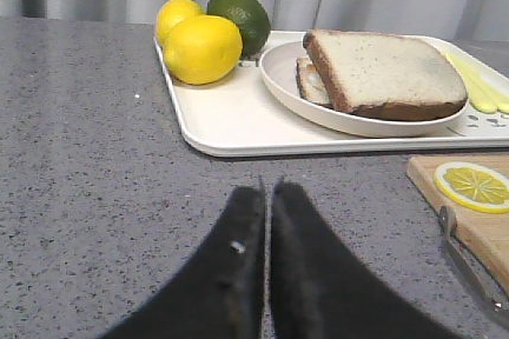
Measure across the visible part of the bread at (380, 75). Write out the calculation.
Real size ≈ 14.1 cm
Endpoints: (317, 70), (464, 83)
Size in pixels = sqrt((464 - 317)^2 + (83 - 70)^2) = 148 px
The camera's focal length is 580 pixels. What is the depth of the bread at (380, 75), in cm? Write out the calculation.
Depth = focal length * real size / size in pixels = 580 * 14.1 / 148 = 55.3 cm
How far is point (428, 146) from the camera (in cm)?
48.7
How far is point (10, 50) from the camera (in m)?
0.568
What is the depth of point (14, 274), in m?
0.305
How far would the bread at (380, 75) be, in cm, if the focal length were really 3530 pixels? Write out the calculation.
Depth = focal length * real size / size in pixels = 3530 * 14.1 / 148 = 336.3 cm
